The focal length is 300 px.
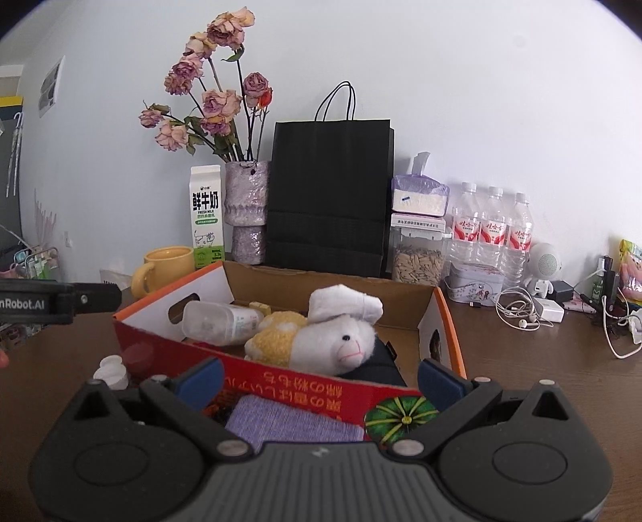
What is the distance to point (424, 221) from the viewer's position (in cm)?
48.1

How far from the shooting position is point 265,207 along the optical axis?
0.631 m

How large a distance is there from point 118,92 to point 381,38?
3.290 feet

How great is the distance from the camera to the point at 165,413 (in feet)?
0.212

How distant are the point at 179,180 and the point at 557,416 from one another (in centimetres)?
96.9

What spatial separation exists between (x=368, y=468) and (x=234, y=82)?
2.889ft

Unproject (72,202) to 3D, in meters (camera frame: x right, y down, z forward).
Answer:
(-1.264, -0.443, 1.064)

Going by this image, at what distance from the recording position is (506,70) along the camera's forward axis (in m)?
0.434

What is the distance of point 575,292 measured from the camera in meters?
0.519

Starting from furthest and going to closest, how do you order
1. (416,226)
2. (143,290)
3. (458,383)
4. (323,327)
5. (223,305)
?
(416,226)
(143,290)
(223,305)
(323,327)
(458,383)

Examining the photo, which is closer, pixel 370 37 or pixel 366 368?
pixel 366 368

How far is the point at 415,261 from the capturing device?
1.770ft

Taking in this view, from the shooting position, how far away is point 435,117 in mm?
537

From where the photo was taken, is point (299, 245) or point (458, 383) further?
point (299, 245)

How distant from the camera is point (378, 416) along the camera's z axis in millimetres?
199

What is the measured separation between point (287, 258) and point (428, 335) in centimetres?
38.1

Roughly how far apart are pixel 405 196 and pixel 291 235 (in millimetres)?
250

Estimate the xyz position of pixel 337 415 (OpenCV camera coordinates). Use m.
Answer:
(0.011, 0.093, 0.208)

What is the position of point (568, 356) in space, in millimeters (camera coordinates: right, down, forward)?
(375, 101, 329)

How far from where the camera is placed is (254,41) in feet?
1.916

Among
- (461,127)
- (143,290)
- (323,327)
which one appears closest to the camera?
(323,327)

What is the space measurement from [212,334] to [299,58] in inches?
26.92

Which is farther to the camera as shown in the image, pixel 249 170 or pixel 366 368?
pixel 249 170
